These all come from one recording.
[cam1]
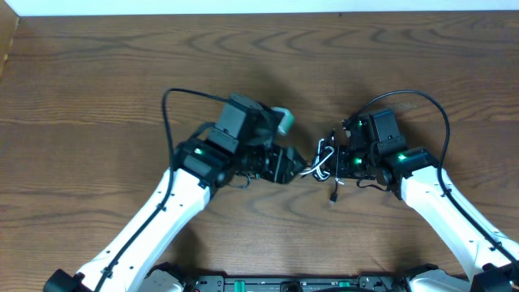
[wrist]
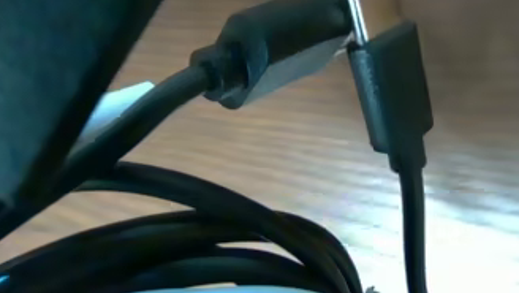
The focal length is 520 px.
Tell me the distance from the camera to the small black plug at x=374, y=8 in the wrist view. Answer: 4.5 inches
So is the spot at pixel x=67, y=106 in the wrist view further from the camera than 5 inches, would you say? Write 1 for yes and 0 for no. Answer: 0
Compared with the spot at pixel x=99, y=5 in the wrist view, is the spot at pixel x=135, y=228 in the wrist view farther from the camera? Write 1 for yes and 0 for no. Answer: 1
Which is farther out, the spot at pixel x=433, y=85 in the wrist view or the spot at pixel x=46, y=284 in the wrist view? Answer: The spot at pixel x=433, y=85 in the wrist view
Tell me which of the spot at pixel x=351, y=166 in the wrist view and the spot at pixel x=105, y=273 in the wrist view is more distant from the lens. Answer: The spot at pixel x=351, y=166 in the wrist view
